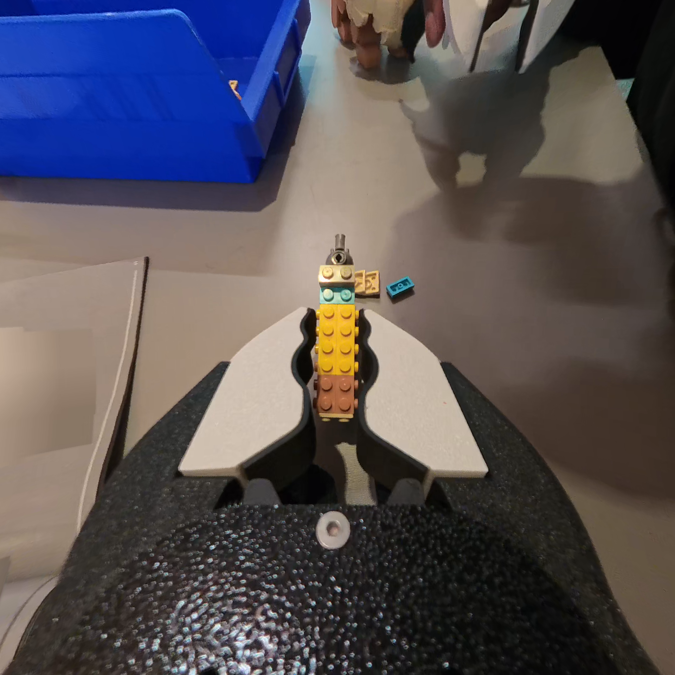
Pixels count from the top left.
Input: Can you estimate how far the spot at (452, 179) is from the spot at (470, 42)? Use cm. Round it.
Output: ~8 cm.
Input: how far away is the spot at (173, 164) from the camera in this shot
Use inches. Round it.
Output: ~9 in.
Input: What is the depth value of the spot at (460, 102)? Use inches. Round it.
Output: ~10 in.
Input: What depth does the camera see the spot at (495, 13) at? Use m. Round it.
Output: ~0.20 m.
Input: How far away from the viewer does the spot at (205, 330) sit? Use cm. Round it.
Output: ~18 cm.
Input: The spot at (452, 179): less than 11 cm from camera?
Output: No.
